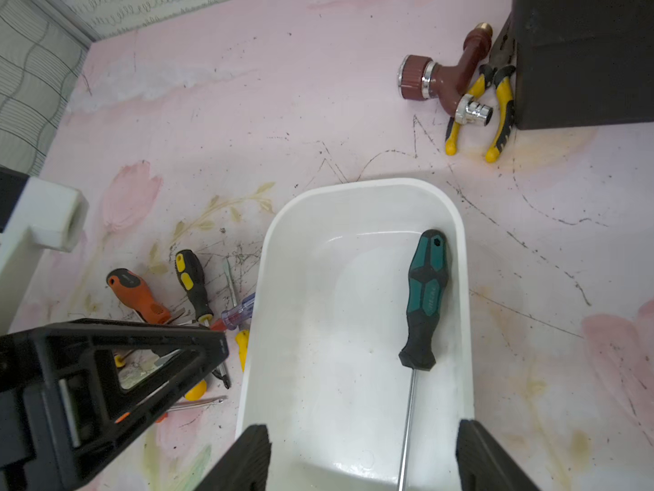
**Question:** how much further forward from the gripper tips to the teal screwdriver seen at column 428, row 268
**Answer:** 0.156 m

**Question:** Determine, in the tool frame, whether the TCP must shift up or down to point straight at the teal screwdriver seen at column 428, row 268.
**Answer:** Down

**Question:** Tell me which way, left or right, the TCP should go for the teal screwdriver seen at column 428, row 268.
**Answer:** Right

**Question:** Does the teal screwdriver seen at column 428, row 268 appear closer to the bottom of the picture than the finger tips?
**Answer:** No

